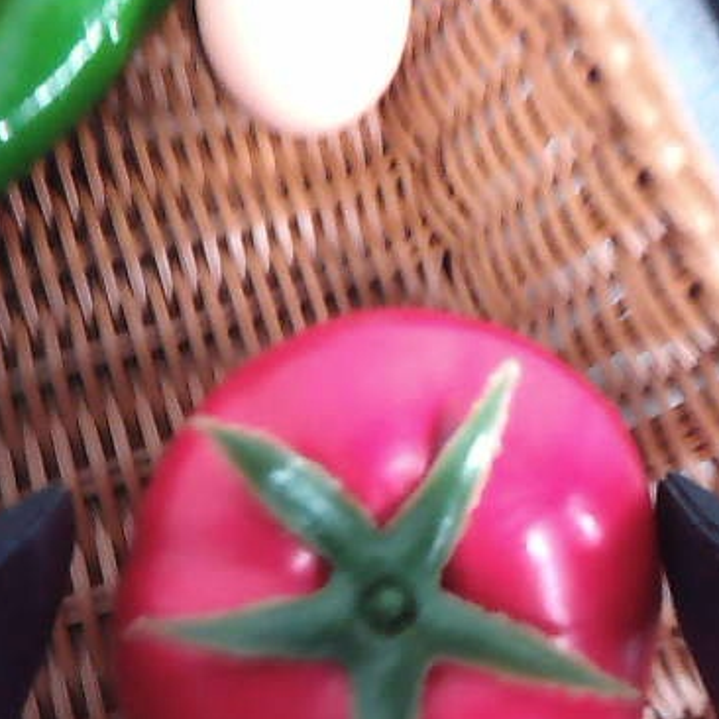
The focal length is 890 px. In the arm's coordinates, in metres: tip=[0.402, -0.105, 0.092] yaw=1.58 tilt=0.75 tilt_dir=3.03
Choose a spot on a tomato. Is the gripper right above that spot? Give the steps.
Tomato: pixel (393, 543)
Where the gripper would land: (375, 504)
Offset right in the picture ≈ 0.001 m
Offset up in the picture ≈ -0.007 m
Picture right, in the arm's axes = (cos(yaw), sin(yaw)) = (cos(1.58), sin(1.58)) = (-0.009, 1.000)
Picture up, in the arm's axes = (-sin(yaw), cos(yaw)) = (-1.000, -0.009)
Move = offset right · picture right + offset up · picture up = 0.001 · (-0.009, 1.000) + (-0.007) · (-1.000, -0.009) = (0.007, 0.001) m
New position = tip + move = (0.402, -0.105) + (0.007, 0.001) = (0.409, -0.104) m
Length of the move = √(0.007² + 0.001²) = 0.007 m
Lined up (within 0.02 m)? 0.007 < 0.02, so yes
